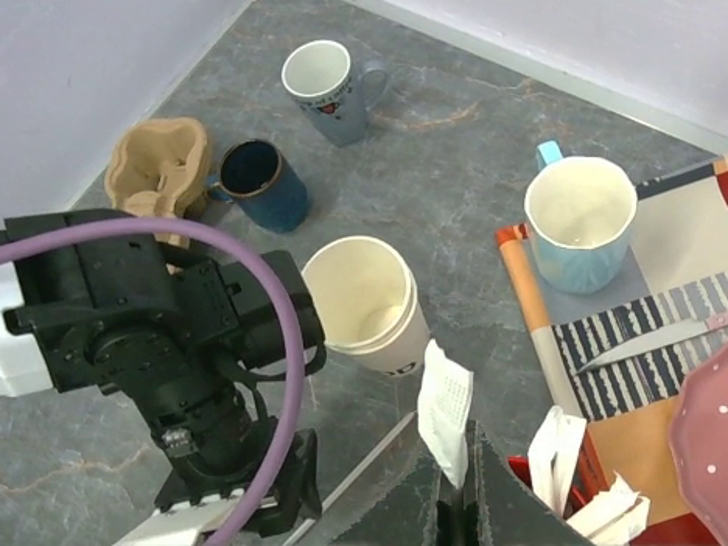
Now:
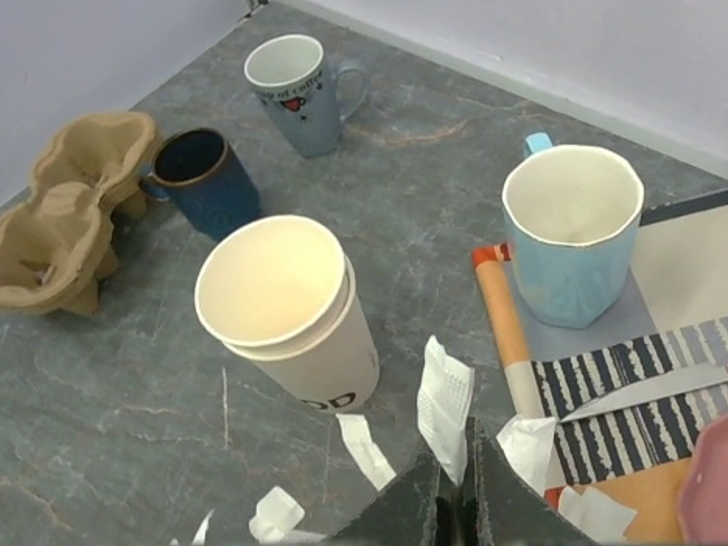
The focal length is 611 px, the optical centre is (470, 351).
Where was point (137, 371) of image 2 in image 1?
hidden
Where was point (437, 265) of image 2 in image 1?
[466, 243]
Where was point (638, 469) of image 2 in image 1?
[638, 406]
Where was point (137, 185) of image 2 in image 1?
[204, 192]
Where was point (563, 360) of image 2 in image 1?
[576, 321]
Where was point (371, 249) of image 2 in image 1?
[408, 232]
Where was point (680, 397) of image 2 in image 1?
[669, 347]
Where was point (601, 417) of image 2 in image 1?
[608, 367]
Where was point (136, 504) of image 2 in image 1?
hidden
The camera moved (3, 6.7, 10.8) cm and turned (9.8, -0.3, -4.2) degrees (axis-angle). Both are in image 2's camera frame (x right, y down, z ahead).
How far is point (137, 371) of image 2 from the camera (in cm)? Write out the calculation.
Same point in image 1: hidden, so can't triangulate
Estimated depth ≈ 48.2 cm
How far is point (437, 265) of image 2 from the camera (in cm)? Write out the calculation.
Same point in image 1: (466, 243)
Lens distortion: small
Without the rotation = (466, 243) rotated by (-9.8, 0.3, 4.2) degrees = (473, 349)
Shift in y = 349 - 265 = 84 px
Pixels from centre = 349 - 351 = -2 px
Depth = (focal length × move down - pixels from centre × move ahead) / shift = (611 × 6.7 - (-2) × 10.8) / 84 = (4093.7 - (-21.6)) / 84 = 4115.3 / 84 = 49.0 cm
